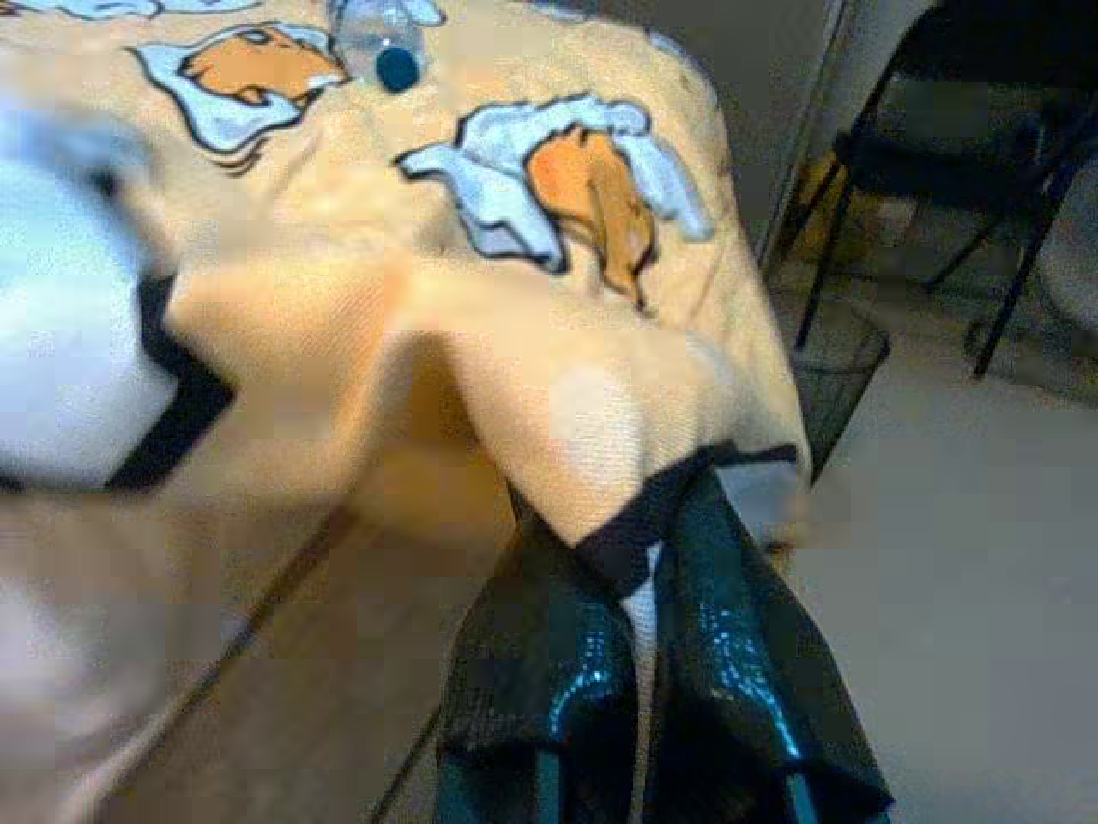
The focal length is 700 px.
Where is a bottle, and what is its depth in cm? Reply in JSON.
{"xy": [380, 42], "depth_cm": 48.9}
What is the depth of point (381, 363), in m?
0.090
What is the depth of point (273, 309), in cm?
9.2
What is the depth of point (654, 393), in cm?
7.5
